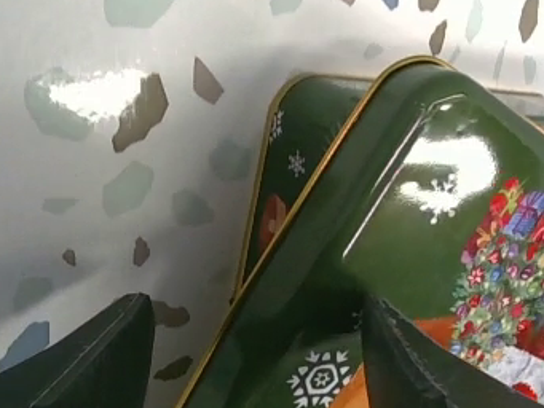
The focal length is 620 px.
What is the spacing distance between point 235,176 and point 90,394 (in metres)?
0.091

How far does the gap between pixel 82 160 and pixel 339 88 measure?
7.0 cm

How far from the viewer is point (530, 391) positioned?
0.637 feet

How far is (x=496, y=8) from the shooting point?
23.3 centimetres

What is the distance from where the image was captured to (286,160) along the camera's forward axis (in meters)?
0.170

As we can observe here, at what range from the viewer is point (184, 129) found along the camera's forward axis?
16.3 cm

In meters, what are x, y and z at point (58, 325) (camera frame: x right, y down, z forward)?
(-0.055, 0.031, 0.160)

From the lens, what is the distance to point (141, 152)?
0.516ft

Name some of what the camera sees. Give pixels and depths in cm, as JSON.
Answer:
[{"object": "tin lid", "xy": [487, 281], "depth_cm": 16.4}]

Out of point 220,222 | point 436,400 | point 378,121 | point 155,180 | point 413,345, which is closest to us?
point 436,400

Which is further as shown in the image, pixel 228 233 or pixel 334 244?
pixel 228 233

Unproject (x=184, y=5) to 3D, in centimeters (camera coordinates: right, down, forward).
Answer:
(-2.1, -4.7, 14.9)

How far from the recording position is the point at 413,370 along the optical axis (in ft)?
0.314

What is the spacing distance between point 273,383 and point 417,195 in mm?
56

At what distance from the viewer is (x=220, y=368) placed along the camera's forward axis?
150mm

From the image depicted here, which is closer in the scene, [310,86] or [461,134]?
[461,134]

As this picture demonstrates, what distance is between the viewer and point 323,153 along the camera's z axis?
0.158 m

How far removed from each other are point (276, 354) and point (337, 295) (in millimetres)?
20
